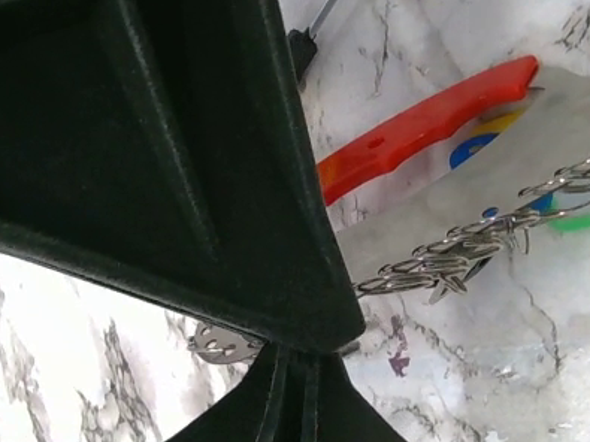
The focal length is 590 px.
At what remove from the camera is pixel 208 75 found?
10.6cm

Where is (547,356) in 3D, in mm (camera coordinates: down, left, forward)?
(48, -91, 202)

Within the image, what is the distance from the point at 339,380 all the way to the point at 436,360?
12.9cm

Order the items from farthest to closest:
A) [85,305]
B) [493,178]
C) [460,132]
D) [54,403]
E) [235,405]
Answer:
[54,403], [85,305], [460,132], [493,178], [235,405]

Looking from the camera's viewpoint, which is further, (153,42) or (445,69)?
(445,69)

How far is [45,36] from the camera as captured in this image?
94 mm

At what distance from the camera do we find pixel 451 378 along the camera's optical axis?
0.222 metres

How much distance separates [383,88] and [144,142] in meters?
0.148

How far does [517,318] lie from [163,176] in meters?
0.153

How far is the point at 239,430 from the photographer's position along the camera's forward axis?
0.084 m

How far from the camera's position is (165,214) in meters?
0.103

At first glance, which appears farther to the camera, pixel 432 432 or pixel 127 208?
pixel 432 432

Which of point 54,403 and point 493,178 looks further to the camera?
point 54,403

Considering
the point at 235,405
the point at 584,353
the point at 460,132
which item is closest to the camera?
the point at 235,405

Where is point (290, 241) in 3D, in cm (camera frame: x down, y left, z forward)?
(0.4, 0.1, 11.5)

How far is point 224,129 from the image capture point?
108 millimetres

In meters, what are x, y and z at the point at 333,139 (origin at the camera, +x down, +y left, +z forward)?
(-0.033, -0.016, 0.245)

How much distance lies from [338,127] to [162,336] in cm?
14.5

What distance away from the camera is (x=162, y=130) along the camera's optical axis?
98 millimetres

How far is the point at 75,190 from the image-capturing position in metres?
0.096

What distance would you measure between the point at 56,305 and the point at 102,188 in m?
0.282

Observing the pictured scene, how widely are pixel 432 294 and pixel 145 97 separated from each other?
0.145 metres

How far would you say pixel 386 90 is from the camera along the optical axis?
231 mm
